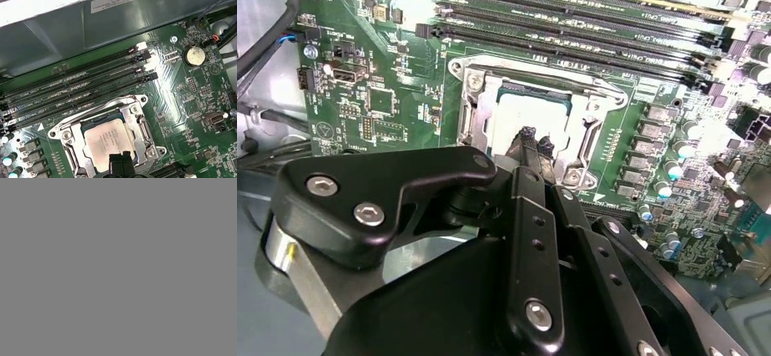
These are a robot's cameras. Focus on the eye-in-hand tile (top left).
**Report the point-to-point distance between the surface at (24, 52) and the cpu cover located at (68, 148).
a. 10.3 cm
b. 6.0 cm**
a

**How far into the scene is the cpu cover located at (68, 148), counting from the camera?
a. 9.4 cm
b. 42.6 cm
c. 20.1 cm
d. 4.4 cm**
c

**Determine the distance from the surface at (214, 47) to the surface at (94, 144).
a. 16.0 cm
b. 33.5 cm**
a

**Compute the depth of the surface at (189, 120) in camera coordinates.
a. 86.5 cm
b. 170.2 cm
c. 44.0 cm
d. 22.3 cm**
d

